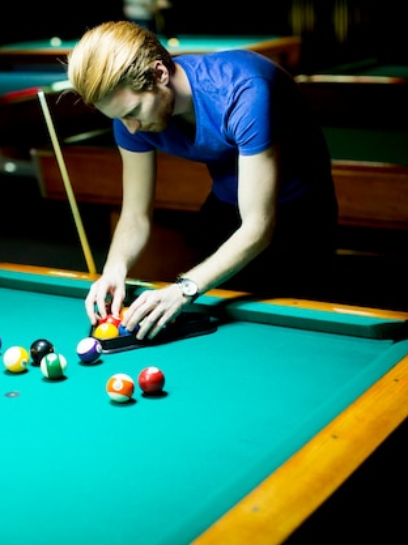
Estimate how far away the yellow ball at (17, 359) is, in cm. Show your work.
Edge pixels: (16, 345), (16, 373)
Real size ≈ 5.4 cm
Size in pixels = 373 - 345 = 28 px
Focal length ≈ 950 px
Depth = focal length * real size / size in pixels = 950 * 5.4 / 28 = 183.2 cm
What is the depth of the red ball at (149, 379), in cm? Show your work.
Edge pixels: (151, 366), (151, 396)
Real size ≈ 5.3 cm
Size in pixels = 396 - 366 = 30 px
Depth = focal length * real size / size in pixels = 950 * 5.3 / 30 = 167.8 cm
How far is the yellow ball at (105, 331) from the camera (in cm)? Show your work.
Edge pixels: (92, 332), (118, 332)
Real size ≈ 5.5 cm
Size in pixels = 118 - 92 = 26 px
Depth = focal length * real size / size in pixels = 950 * 5.5 / 26 = 201.0 cm
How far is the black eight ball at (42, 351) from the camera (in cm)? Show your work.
Edge pixels: (39, 339), (39, 365)
Real size ≈ 5.2 cm
Size in pixels = 365 - 339 = 26 px
Depth = focal length * real size / size in pixels = 950 * 5.2 / 26 = 190.0 cm
